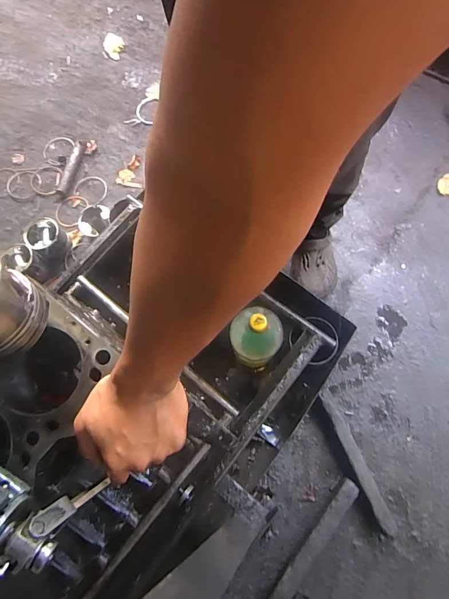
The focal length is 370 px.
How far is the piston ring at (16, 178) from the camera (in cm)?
110.4
